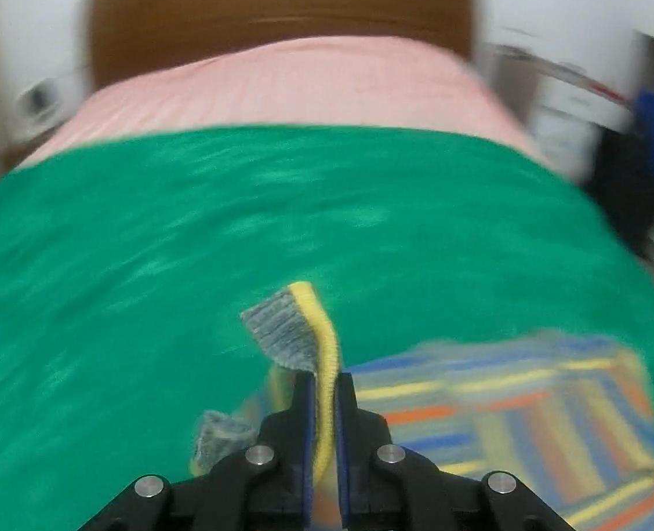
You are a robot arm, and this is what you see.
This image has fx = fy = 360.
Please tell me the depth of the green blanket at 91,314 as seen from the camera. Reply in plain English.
Relative to the camera, the green blanket at 91,314 sits at a depth of 13.6in.

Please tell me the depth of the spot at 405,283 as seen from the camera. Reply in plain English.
Relative to the camera, the spot at 405,283 sits at a depth of 16.8in.

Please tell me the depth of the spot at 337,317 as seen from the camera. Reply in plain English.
Relative to the camera, the spot at 337,317 sits at a depth of 14.8in.

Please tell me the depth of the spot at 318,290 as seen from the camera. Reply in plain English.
Relative to the camera, the spot at 318,290 sits at a depth of 16.0in.

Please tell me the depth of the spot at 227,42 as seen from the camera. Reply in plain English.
Relative to the camera, the spot at 227,42 sits at a depth of 47.9in.

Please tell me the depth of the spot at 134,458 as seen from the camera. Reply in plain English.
Relative to the camera, the spot at 134,458 sits at a depth of 9.3in.

